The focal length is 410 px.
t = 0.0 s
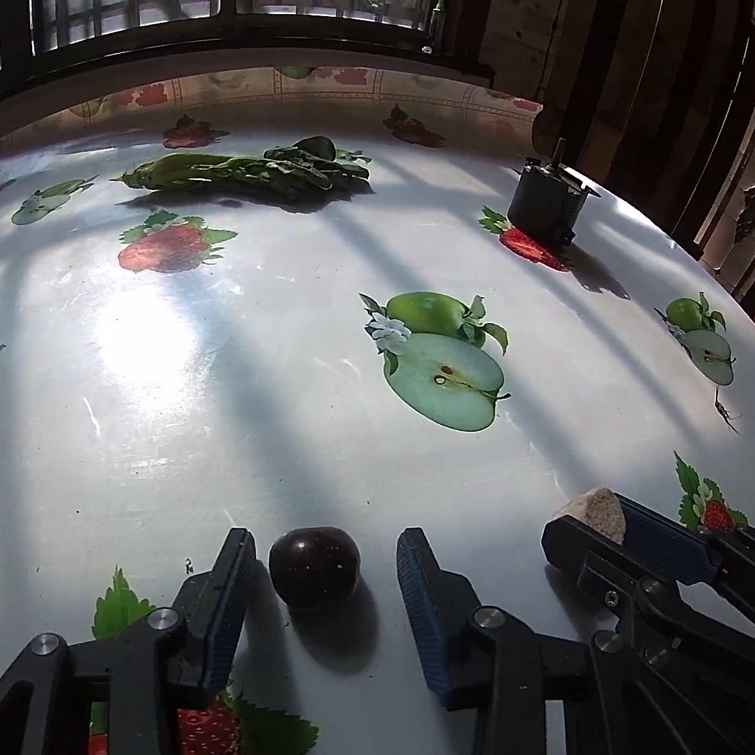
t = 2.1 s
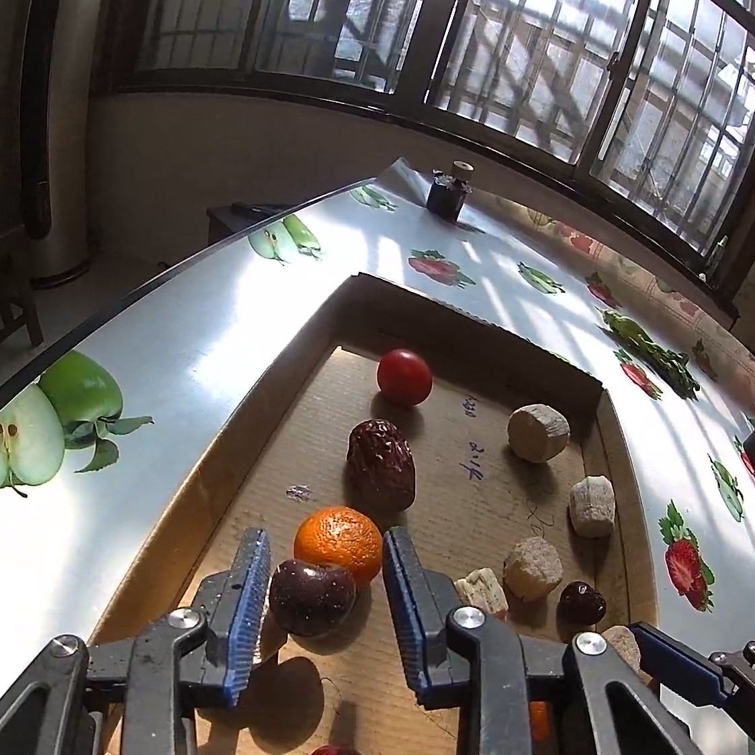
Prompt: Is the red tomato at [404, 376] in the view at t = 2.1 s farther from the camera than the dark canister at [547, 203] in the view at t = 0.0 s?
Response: Nope

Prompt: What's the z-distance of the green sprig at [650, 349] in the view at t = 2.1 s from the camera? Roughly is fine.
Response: About 42 cm

